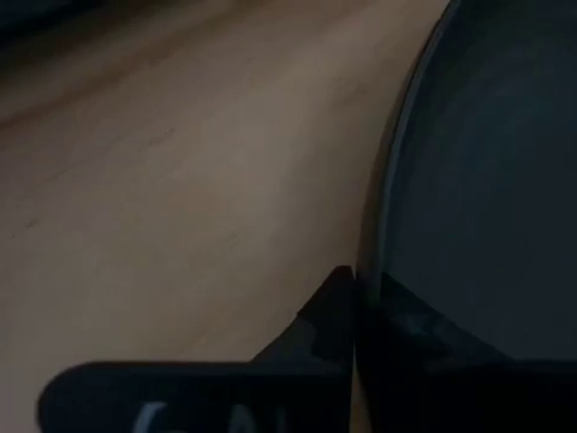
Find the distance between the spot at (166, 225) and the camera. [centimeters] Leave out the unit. 11.0
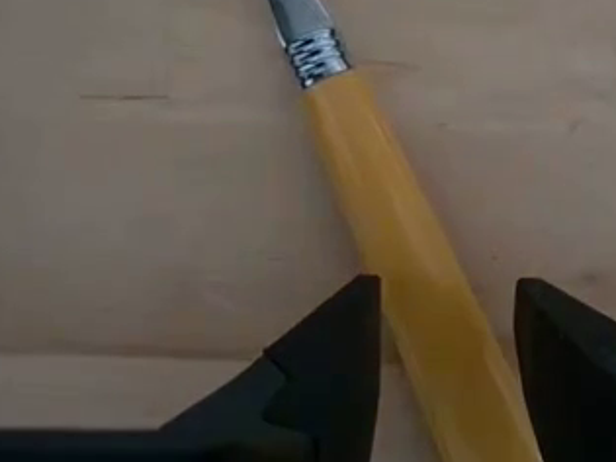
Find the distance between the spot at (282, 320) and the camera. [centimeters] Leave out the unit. 12.8
